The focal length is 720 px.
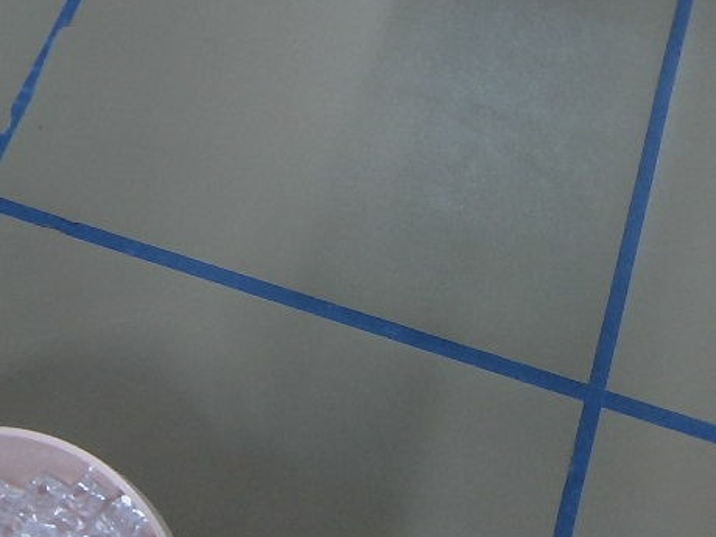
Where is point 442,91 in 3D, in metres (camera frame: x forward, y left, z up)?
(0.466, -0.056, 0.116)

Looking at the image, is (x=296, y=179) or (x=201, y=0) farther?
(x=201, y=0)

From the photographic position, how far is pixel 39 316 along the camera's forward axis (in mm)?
439

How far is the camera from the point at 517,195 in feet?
1.471

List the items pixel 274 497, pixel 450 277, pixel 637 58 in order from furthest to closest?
pixel 637 58
pixel 450 277
pixel 274 497

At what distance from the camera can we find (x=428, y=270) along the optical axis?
439 millimetres

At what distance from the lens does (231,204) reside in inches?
17.81

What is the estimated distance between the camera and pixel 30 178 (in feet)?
1.510

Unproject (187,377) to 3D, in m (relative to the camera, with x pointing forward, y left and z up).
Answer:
(0.428, 0.100, -0.064)

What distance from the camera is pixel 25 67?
48.0 centimetres

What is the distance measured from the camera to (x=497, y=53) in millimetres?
472

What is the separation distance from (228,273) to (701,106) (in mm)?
319

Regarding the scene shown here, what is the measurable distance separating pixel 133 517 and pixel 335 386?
0.418 ft

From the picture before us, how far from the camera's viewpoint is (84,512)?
0.377 metres

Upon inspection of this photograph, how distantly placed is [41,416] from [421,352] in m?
0.225

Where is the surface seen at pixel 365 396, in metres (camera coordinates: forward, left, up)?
(0.423, -0.004, -0.074)

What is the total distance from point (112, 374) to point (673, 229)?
0.349 metres

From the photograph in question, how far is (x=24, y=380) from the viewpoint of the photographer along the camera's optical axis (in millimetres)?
429

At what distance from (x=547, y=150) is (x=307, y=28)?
0.589 ft

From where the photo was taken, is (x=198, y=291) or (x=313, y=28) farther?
(x=313, y=28)

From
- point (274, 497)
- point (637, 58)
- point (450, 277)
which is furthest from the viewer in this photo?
point (637, 58)

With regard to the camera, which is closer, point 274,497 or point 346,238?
point 274,497

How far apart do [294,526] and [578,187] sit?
0.262m
